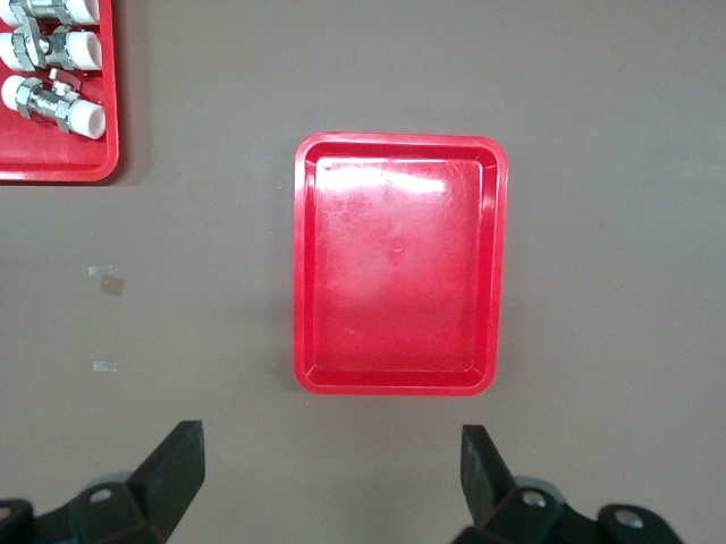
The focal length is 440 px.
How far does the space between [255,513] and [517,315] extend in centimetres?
46.1

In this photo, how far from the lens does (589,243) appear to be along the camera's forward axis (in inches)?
23.03

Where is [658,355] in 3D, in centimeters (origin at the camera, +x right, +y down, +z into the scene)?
(40.7, 11.4, 60.5)

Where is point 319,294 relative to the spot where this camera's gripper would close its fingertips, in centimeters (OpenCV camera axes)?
(-5.1, -3.3, 42.0)

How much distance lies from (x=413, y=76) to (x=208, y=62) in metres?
0.259

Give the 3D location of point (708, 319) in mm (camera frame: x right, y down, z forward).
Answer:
(473, 63, 601)

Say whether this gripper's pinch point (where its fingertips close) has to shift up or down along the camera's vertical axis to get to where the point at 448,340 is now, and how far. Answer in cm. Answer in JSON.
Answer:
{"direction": "down", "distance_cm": 3.1}

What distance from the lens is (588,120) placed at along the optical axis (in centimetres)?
56.6

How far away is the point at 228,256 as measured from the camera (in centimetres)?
57.6

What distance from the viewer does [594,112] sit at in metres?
0.565

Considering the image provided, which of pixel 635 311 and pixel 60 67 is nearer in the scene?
pixel 60 67

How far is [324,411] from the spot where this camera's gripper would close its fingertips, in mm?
461

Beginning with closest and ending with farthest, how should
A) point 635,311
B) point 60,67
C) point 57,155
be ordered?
point 60,67 < point 57,155 < point 635,311

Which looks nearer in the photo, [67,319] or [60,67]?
[60,67]

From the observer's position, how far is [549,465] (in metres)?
0.620

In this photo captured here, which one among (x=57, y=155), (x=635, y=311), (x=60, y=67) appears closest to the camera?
(x=60, y=67)

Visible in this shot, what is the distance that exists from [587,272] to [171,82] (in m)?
0.595

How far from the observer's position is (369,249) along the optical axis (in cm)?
57.9

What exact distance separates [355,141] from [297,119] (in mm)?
85

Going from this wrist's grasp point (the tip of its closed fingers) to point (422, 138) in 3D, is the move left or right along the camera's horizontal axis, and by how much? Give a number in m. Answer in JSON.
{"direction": "right", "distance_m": 0.081}

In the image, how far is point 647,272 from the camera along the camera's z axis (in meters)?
0.591

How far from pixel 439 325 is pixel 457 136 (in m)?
0.246

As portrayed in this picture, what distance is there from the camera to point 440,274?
585mm

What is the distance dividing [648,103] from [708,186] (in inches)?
5.45

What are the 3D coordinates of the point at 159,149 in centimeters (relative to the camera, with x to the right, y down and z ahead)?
(-26.4, -16.0, 55.8)

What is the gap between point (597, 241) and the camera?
0.585 meters

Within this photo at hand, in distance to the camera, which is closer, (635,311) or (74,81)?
(74,81)
